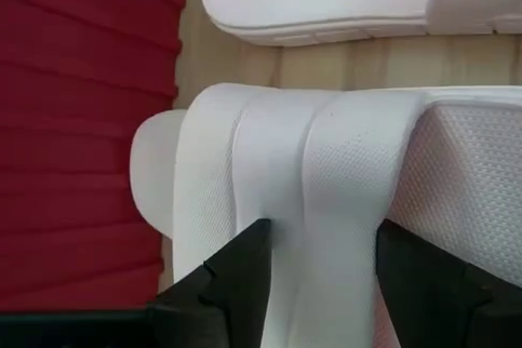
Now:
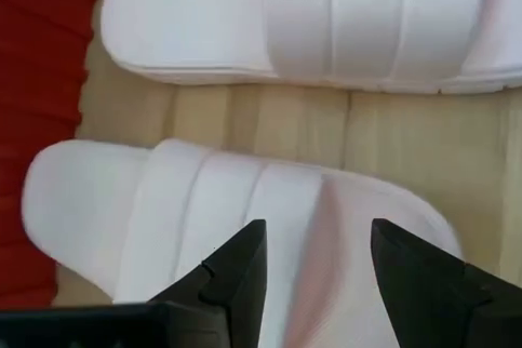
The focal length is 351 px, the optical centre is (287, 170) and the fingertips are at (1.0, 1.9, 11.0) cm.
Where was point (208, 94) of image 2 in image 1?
[320, 53]
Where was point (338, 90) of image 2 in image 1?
[502, 35]
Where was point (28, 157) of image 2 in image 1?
[131, 132]
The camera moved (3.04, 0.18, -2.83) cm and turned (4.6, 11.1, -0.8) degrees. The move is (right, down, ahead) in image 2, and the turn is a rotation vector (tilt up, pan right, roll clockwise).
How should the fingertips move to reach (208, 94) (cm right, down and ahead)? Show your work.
In image 1: (320, 53)
Lens distortion: small
Without the rotation = (320, 53) rotated by (-4.6, -11.1, 0.8) degrees = (253, 84)
Parallax in x = 253 − 208 = 45 px
Pixels from centre = 253 − 287 = -34 px
Depth = (focal length × move right − pixels from centre × move ahead) / parallax = (351 × 3.04 − (-34) × (-2.83)) / 45 = (1067.04 − 96.22) / 45 = 970.82 / 45 = 21.6 cm
Right of the camera = (x − centre x) × depth / focal length = (208 − 287) × 21.6 / 351 = -4.9 cm
Down from the camera = (y − centre y) × depth / focal length = (94 − 170) × 21.6 / 351 = -4.7 cm
Offset = (right, down, depth) − fingertips = (-4.9, -4.7, 21.6) − (1.0, 1.9, 11.0) = (-5.9, -6.6, 10.6) cm
If I closed now, would that point be between the fingertips? no
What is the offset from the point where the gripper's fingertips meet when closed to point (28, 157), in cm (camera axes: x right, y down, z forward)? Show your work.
In image 1: (131, 132)
Lens distortion: small, but the shift is too small to rely on once the turn is undone
Depth by eye ≈ 21.9 cm
Right of the camera = (x − centre x) × depth / focal length = (28 − 287) × 21.9 / 351 = -16.2 cm
Down from the camera = (y − centre y) × depth / focal length = (157 − 170) × 21.9 / 351 = -0.8 cm
Offset = (right, down, depth) − fingertips = (-16.2, -0.8, 21.9) − (1.0, 1.9, 11.0) = (-17.2, -2.7, 10.9) cm
If I closed now, would that point be between the fingertips? no
